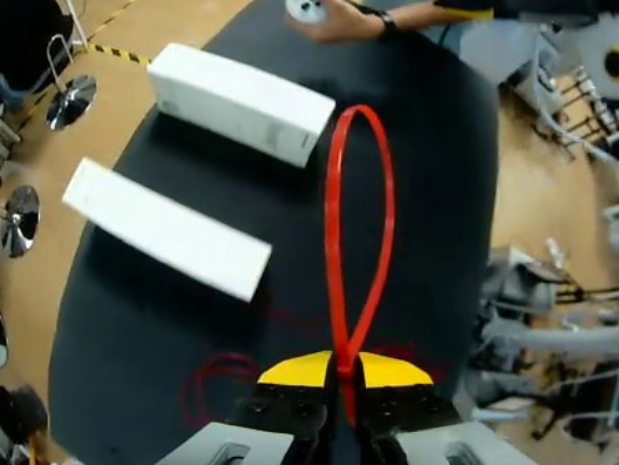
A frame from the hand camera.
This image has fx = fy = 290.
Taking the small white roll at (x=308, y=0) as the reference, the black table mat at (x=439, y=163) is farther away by 19.8 cm.
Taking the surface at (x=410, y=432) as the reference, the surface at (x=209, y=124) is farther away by 37.2 cm.
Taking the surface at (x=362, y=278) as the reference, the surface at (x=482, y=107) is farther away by 15.7 cm.
